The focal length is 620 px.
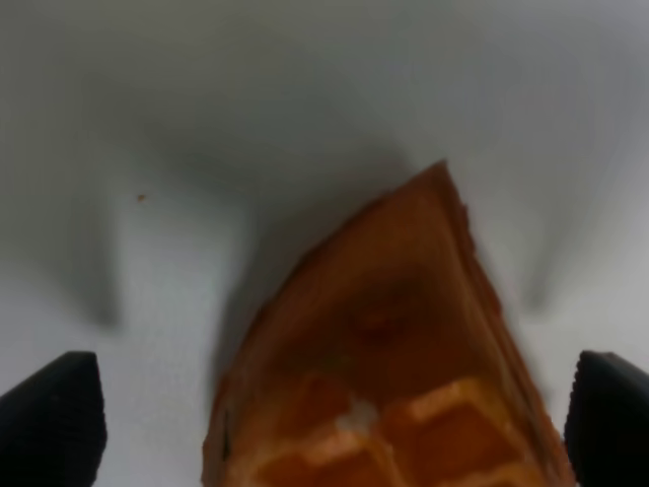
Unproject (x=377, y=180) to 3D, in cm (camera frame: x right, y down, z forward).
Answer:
(0.9, -1.2, 11.4)

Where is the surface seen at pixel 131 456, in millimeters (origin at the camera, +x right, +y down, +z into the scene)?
(-39, 42, 125)

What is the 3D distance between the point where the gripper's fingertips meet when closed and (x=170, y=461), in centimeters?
3.8

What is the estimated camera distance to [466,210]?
0.383ft

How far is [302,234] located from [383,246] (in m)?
0.02

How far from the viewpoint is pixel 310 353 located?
100 mm

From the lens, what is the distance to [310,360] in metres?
0.10

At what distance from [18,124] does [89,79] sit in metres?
0.01

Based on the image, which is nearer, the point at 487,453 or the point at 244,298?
the point at 487,453

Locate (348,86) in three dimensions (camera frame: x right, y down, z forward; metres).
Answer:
(0.004, -0.028, 0.108)

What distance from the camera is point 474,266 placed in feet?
0.39

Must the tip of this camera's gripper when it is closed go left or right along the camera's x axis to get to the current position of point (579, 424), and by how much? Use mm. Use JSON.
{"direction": "right", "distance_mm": 40}

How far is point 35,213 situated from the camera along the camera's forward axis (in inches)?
4.34

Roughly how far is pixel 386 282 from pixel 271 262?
0.03 meters

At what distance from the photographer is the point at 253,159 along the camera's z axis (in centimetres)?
11.1

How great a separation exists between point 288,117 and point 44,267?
0.05 meters

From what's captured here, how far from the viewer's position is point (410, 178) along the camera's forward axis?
114mm

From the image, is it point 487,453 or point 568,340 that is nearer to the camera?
point 487,453

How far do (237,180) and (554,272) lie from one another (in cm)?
6.4

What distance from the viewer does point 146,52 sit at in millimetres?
104

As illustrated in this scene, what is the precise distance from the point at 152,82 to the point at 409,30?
45mm

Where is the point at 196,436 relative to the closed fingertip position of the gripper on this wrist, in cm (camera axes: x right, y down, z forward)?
(-2.9, 0.9, 0.6)

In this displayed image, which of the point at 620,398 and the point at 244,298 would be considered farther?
the point at 244,298

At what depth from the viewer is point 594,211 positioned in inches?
4.64
